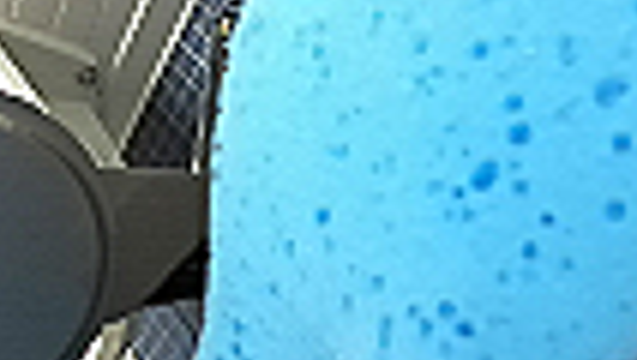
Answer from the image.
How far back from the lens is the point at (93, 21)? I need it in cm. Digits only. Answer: 122.9
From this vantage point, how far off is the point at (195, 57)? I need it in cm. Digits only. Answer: 117.8
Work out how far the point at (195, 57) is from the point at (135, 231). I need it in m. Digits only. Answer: 0.977
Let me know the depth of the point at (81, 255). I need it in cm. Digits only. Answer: 21.1
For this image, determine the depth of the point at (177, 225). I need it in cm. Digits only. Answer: 28.1
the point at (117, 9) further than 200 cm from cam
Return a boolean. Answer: False
